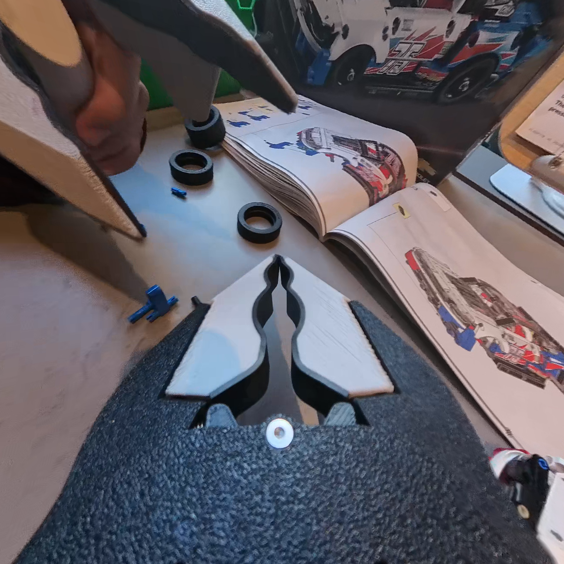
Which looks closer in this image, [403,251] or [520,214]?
[403,251]

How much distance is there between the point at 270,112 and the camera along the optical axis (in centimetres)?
32.7

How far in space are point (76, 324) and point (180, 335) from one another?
127mm

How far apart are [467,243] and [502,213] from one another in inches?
5.23

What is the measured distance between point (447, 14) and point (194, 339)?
390 millimetres

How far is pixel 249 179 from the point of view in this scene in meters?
0.271

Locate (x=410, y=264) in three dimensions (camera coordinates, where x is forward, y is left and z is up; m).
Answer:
(0.223, -0.121, 0.016)

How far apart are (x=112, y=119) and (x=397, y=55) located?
337 millimetres

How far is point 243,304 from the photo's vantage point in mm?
95

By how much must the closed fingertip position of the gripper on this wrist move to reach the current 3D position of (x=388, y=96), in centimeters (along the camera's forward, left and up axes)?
(16.2, -14.2, 23.3)

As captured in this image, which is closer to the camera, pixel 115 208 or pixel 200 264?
pixel 115 208

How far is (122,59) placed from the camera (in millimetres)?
123

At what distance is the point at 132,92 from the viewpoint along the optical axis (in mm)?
134

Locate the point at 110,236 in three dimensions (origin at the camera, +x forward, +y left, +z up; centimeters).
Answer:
(19.7, 14.3, 3.8)

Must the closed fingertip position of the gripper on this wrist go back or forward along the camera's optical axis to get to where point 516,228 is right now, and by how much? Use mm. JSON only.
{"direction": "forward", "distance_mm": 177}

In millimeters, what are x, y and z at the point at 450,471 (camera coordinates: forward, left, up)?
(49, -35, -39)

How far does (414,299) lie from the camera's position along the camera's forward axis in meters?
0.202

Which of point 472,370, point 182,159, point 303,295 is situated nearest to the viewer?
point 303,295

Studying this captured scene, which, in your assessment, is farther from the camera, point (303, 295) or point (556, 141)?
point (556, 141)

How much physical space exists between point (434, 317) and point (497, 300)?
100mm

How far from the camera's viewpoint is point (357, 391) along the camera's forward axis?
6.4 cm

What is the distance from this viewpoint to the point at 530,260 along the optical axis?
297 mm

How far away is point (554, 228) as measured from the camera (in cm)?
34.9

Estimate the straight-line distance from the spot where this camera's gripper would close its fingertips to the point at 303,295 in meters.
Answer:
0.055

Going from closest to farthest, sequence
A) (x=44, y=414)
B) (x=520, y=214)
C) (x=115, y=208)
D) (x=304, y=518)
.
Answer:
(x=304, y=518), (x=115, y=208), (x=44, y=414), (x=520, y=214)

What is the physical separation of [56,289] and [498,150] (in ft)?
2.389

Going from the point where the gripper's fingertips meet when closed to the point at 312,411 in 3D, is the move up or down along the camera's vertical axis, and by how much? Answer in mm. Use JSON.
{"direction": "down", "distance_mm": 101}
